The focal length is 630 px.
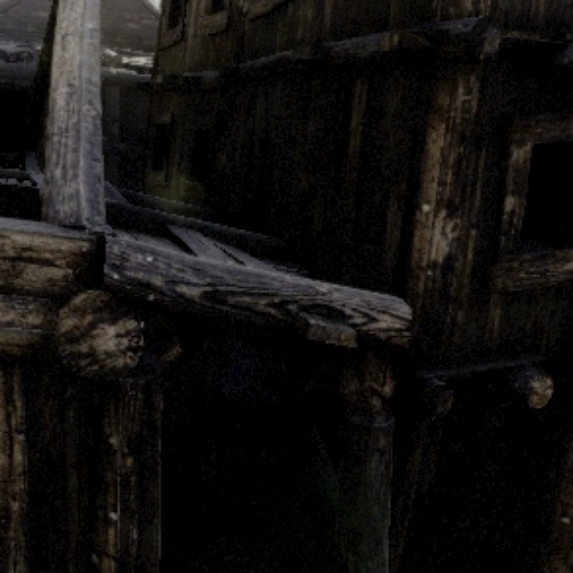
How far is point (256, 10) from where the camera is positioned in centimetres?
839

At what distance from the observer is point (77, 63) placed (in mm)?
5686

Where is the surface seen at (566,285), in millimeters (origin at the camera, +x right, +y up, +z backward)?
(2614, 21, -6435)

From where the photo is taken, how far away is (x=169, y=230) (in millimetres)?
5952

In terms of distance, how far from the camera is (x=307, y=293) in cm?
453

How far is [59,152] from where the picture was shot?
463 centimetres

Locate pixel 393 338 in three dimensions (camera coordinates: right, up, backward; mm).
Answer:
(770, -385, -4900)

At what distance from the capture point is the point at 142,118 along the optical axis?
2184cm

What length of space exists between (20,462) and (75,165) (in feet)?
6.99

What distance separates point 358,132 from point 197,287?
2913 millimetres

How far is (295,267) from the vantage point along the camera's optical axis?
6655 millimetres

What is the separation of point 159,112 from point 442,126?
27.8 feet

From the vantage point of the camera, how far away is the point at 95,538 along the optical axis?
426 cm

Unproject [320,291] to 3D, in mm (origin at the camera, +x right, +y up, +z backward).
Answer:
(218, -30, -4601)

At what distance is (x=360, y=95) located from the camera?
622 centimetres

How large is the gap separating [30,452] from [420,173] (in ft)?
12.4
